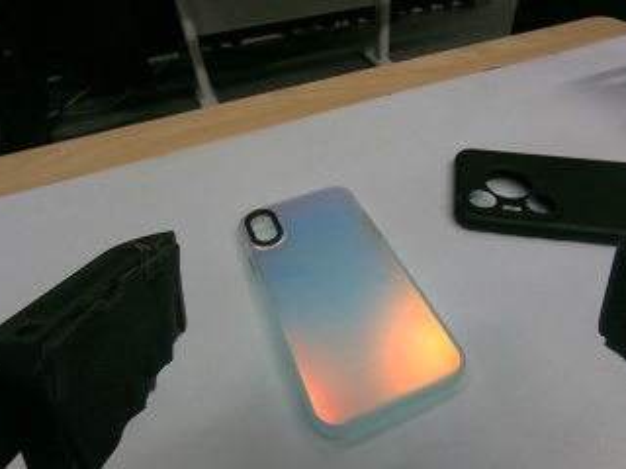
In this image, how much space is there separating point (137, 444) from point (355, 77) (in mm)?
388

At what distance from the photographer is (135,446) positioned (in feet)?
0.597

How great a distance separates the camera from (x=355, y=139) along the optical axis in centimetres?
33.1

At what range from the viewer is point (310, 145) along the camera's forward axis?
1.081 feet

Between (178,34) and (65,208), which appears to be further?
(178,34)

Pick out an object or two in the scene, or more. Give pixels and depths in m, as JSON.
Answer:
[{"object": "iridescent phone case", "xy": [353, 301], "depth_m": 0.218}, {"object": "black phone case", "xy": [591, 200], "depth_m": 0.248}]

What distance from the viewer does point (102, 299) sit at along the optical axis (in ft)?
0.226

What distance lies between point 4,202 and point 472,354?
1.032 feet

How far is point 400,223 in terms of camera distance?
0.858 ft

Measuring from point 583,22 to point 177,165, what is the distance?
1.777 feet

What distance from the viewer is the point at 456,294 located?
22.1 centimetres

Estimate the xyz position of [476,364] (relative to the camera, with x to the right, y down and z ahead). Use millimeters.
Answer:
(76, 61, 192)

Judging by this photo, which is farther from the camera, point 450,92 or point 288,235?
point 450,92

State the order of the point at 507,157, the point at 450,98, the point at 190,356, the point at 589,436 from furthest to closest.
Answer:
the point at 450,98 → the point at 507,157 → the point at 190,356 → the point at 589,436

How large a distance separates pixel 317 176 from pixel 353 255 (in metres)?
0.085

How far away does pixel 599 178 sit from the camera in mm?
262

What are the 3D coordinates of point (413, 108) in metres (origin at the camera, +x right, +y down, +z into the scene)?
(0.087, -0.109, 0.359)

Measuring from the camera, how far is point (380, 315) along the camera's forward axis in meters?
0.211
